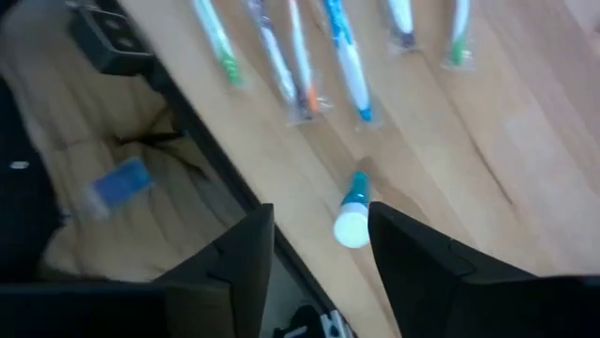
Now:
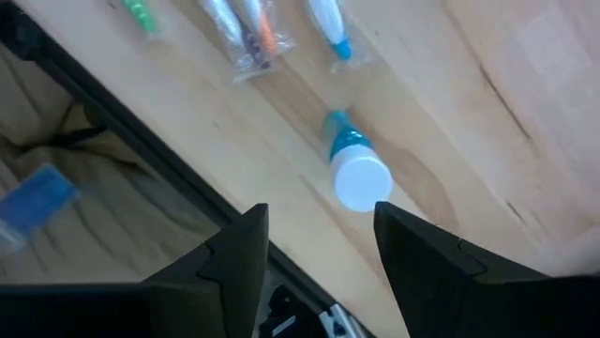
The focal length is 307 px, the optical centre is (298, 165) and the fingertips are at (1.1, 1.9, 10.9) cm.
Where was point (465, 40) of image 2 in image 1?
[462, 121]
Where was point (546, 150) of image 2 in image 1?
[526, 216]
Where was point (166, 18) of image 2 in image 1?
[247, 77]
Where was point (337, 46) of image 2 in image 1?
[362, 111]
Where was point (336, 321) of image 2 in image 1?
[333, 325]
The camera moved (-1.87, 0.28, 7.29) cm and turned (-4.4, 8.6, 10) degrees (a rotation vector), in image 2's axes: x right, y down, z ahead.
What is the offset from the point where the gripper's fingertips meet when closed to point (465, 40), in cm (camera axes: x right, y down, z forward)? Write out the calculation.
In image 1: (462, 121)
Lens distortion: small
Corrected for the turn = (462, 121) rotated by (4.4, -8.6, -10) degrees = (398, 77)
Disparity in x = 398 - 465 = -67 px
Pixels from centre = 398 - 298 = 100 px
Depth = (focal length * move right - pixels from centre * move ahead) / disparity = (307 * (-1.87) - 100 * 7.29) / (-67) = (-574.09 - 729) / (-67) = -1303.09 / (-67) = 19.4 cm
Right of the camera ~ 10.7 cm
Down from the camera ~ -8.0 cm
From the fingertips = (right, down, depth) - fingertips = (10.7, -8.0, 19.4) - (1.1, 1.9, 10.9) = (9.6, -9.9, 8.5) cm
If I closed now, would that point be between the fingertips? no
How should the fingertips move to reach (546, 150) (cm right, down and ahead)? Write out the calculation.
In image 1: (526, 216)
Lens distortion: small
Corrected for the turn = (526, 216) rotated by (4.4, -8.6, -10) degrees = (463, 156)
Disparity in x = 463 - 546 = -83 px
Pixels from centre = 463 - 298 = 165 px
Depth = (focal length * move right - pixels from centre * move ahead) / disparity = (307 * (-1.87) - 165 * 7.29) / (-83) = (-574.09 - 1202.85) / (-83) = -1776.94 / (-83) = 21.4 cm
Right of the camera ~ 17.6 cm
Down from the camera ~ -1.1 cm
From the fingertips = (right, down, depth) - fingertips = (17.6, -1.1, 21.4) - (1.1, 1.9, 10.9) = (16.5, -3.0, 10.5) cm
If I closed now, would that point be between the fingertips? no
